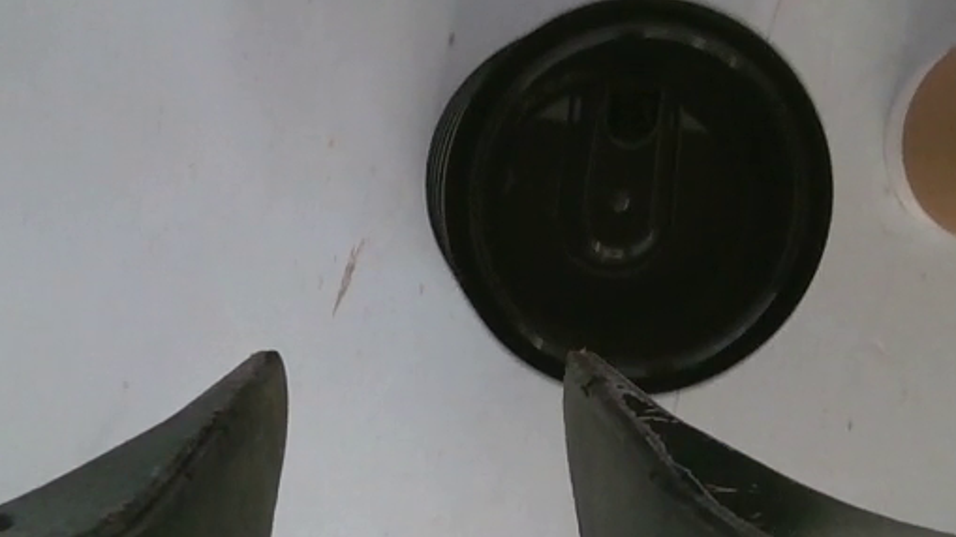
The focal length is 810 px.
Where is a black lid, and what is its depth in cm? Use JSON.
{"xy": [630, 162], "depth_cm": 20.6}
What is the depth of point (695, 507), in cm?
7.9
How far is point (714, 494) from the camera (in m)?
0.083
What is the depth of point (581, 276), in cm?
20.9
